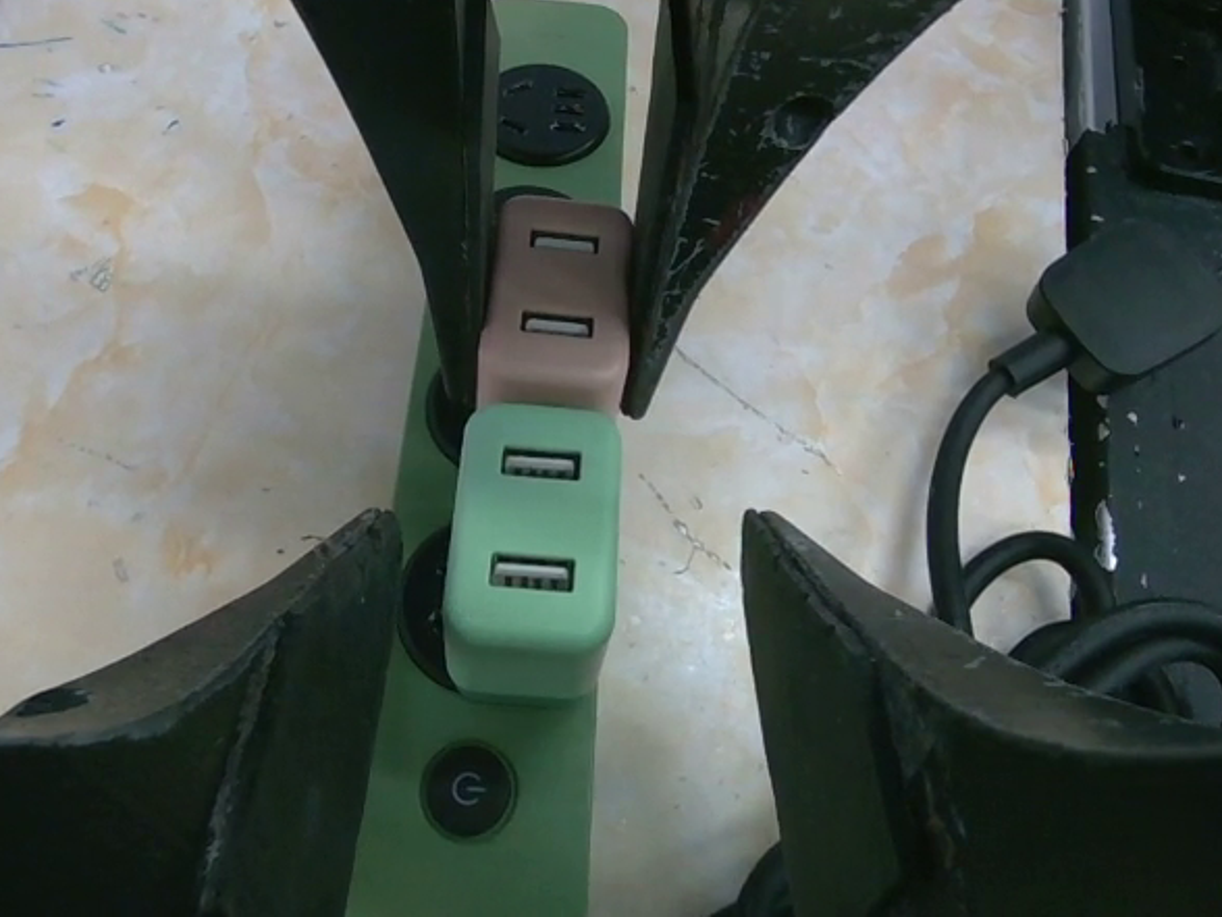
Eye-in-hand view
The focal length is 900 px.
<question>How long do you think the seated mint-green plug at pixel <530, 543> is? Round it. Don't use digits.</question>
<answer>five centimetres</answer>
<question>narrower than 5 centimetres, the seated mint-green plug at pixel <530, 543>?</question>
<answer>yes</answer>
